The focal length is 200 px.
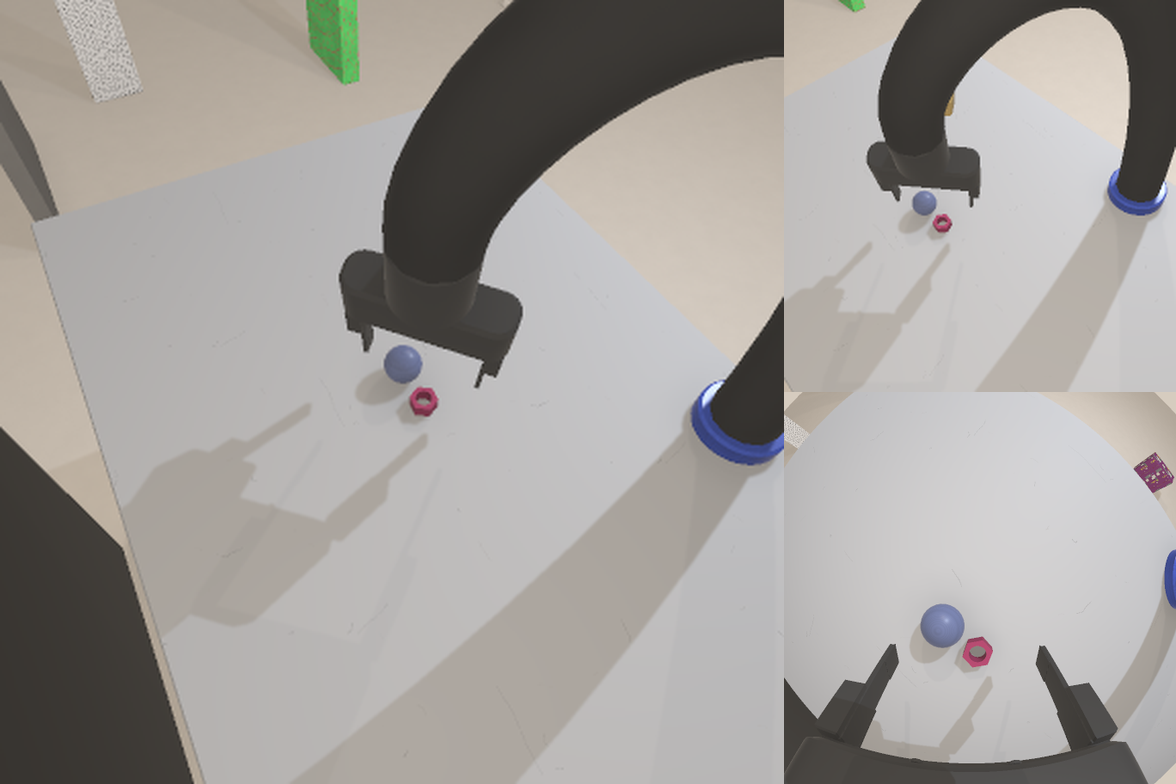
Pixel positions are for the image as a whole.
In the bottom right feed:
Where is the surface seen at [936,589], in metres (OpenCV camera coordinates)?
(-0.043, 0.002, 0.189)

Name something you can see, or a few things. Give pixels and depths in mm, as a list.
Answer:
- nut (978, 659): 184 mm
- ball (942, 626): 151 mm

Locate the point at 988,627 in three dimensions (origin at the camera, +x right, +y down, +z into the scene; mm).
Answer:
(9, 39, 190)

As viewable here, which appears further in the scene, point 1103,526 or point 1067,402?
point 1067,402

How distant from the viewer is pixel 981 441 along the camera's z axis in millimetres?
185

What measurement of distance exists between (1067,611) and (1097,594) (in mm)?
42

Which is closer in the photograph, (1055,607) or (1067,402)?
(1055,607)

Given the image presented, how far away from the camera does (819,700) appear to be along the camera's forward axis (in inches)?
7.60

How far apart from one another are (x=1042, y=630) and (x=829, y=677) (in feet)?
0.930

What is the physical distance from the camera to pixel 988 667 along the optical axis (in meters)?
0.192

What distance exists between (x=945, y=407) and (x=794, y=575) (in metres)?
0.314

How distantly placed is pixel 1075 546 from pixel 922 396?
300 mm

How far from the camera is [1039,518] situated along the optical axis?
0.615ft

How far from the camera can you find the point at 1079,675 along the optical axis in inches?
7.58

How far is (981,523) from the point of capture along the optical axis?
18.7 cm

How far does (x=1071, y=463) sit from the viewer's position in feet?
0.609

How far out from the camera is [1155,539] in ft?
0.618
